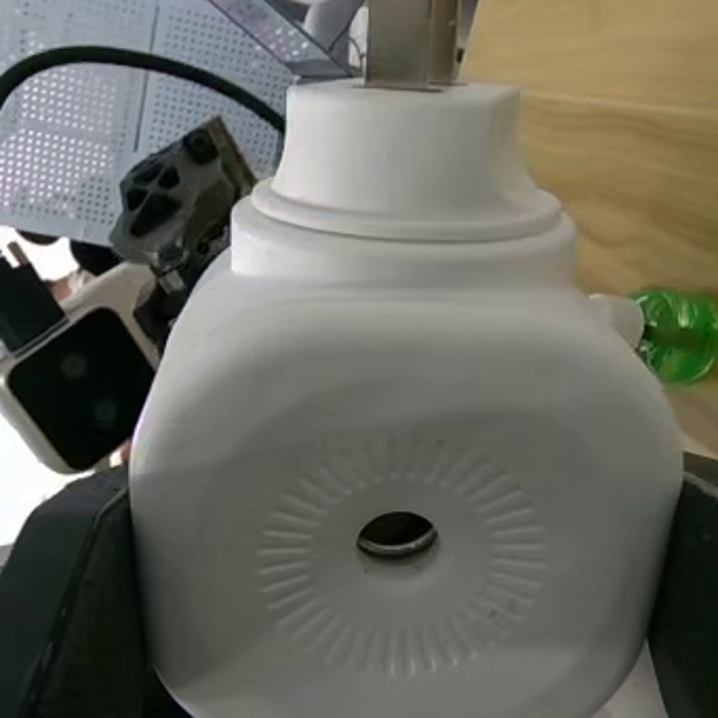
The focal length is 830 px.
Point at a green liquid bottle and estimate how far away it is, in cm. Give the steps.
Position in the image: (681, 342)
Edges: (676, 291), (676, 384)
Apparent size = 384 - 291 = 93 px
True size: about 4.5 cm
Distance = focal length * true size / apparent size = 830 * 4.5 / 93 = 40.2 cm
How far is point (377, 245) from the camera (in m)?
0.078
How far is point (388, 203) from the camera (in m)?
0.078
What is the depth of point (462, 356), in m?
0.075
